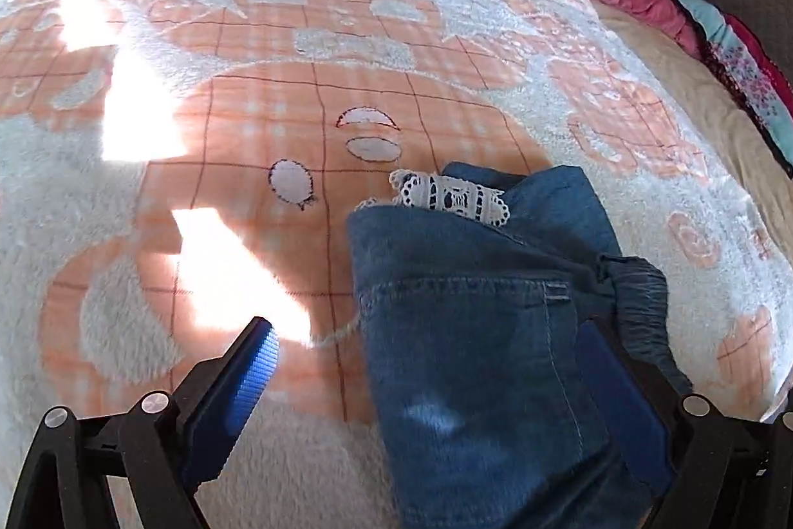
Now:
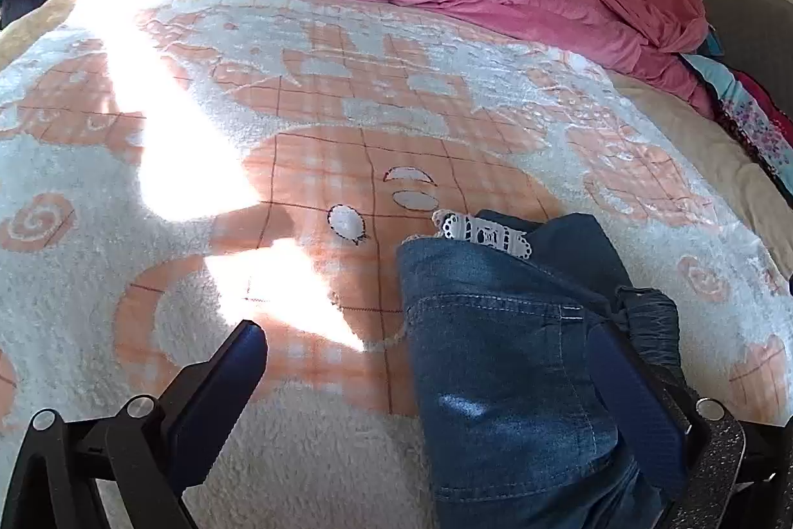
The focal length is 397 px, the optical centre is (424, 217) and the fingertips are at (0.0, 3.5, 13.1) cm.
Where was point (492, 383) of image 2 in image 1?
[464, 386]
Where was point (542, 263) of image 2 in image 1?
[519, 230]
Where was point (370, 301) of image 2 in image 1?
[317, 283]
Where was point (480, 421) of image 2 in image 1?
[451, 438]
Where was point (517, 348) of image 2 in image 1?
[495, 336]
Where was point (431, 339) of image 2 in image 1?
[389, 338]
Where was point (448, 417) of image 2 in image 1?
[414, 432]
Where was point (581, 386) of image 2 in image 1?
[568, 378]
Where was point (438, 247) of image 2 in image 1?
[396, 218]
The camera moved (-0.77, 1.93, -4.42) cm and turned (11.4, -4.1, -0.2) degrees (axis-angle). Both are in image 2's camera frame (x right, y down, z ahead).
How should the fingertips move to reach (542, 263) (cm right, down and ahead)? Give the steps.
In image 1: (519, 230)
Lens distortion: small
Without the rotation = (519, 230) rotated by (-11.4, 4.1, 0.2) degrees = (553, 312)
Parallax in y = 312 - 263 = 49 px
Pixels from centre = 312 - 217 = 95 px
Depth = (focal length · move down - pixels from centre · move ahead) / parallax = (397 · 1.93 - 95 · (-4.42)) / 49 = (766.21 - (-419.9)) / 49 = 1186.11 / 49 = 24.2 cm
Right of the camera ≈ 7.5 cm
Down from the camera ≈ 2.9 cm
From the fingertips = (right, down, depth) - fingertips = (7.5, 2.9, 24.2) - (0.0, 3.5, 13.1) = (7.5, -0.6, 11.1) cm
Is that point where the fingertips would close? no
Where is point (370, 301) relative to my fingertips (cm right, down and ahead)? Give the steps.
In image 1: (317, 283)
Lens distortion: small
Without the rotation = (317, 283) rotated by (-11.4, 4.1, 0.2) degrees = (342, 366)
Parallax in y = 366 - 301 = 65 px
Pixels from centre = 366 - 217 = 149 px
Depth = (focal length · move down - pixels from centre · move ahead) / parallax = (397 · 1.93 - 149 · (-4.42)) / 65 = (766.21 - (-658.58)) / 65 = 1424.79 / 65 = 21.9 cm
Right of the camera ≈ -3.0 cm
Down from the camera ≈ 4.8 cm
From the fingertips = (right, down, depth) - fingertips = (-3.0, 4.8, 21.9) - (0.0, 3.5, 13.1) = (-3.0, 1.3, 8.8) cm
Is that point where the fingertips would close? no
